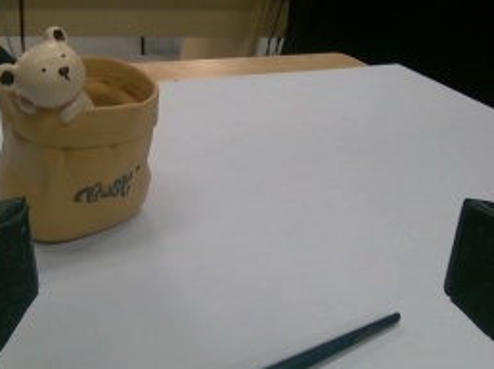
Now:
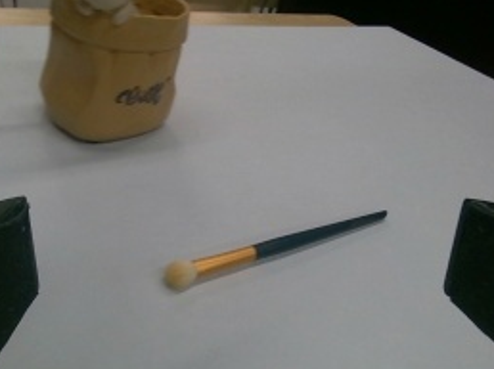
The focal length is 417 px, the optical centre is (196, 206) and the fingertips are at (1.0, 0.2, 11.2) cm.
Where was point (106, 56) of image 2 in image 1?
[57, 155]
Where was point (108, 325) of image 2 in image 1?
out of view
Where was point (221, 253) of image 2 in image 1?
out of view
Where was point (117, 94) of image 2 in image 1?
[75, 193]
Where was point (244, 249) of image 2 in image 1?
out of view
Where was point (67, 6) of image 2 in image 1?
[11, 101]
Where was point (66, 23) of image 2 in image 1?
[10, 119]
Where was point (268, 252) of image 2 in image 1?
out of view
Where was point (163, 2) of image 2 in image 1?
[132, 80]
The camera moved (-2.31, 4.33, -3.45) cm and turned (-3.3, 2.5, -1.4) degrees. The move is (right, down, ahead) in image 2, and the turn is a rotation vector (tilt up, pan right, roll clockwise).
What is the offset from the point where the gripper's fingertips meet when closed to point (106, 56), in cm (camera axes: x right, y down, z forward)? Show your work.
Same point in image 1: (57, 155)
Lens distortion: small
With the camera's turn undone = (57, 155) rotated by (3.3, -2.5, 1.4) degrees = (37, 126)
Disparity in y = 126 − 56 = 70 px
Pixels from centre = 126 − 206 = -80 px
Depth = (focal length × move down − pixels from centre × move ahead) / disparity = (417 × 4.33 − (-80) × (-3.45)) / 70 = (1805.61 − 276) / 70 = 1529.61 / 70 = 21.9 cm
Right of the camera = (x − centre x) × depth / focal length = (106 − 196) × 21.9 / 417 = -4.7 cm
Down from the camera = (y − centre y) × depth / focal length = (56 − 206) × 21.9 / 417 = -7.9 cm
From the fingertips = (right, down, depth) − fingertips = (-4.7, -7.9, 21.9) − (1.0, 0.2, 11.2) = (-5.7, -8.1, 10.7) cm
If I closed now, would that point be between the fingertips? no
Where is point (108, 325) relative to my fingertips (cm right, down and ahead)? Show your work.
Same point in image 1: out of view, so can't triangulate
Depth by eye ≈ 16.5 cm
Right of the camera = (x − centre x) × depth / focal length = (108 − 196) × 16.5 / 417 = -3.5 cm
Down from the camera = (y − centre y) × depth / focal length = (325 − 206) × 16.5 / 417 = 4.7 cm
From the fingertips = (right, down, depth) − fingertips = (-3.5, 4.7, 16.5) − (1.0, 0.2, 11.2) = (-4.5, 4.5, 5.3) cm
If I closed now, would that point be between the fingertips? no
